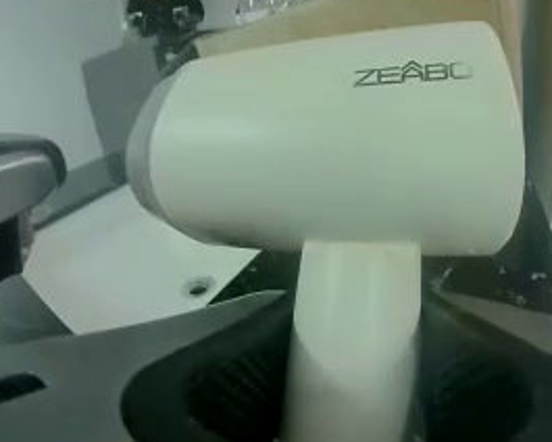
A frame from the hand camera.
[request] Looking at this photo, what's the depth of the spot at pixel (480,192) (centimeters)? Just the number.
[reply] 6.5
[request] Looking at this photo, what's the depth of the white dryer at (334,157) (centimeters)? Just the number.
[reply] 7.3
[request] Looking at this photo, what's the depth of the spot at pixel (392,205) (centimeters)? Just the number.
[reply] 7.3
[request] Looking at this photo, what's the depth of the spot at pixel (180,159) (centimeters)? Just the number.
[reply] 10.3
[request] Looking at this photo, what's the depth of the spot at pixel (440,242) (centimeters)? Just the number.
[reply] 7.8
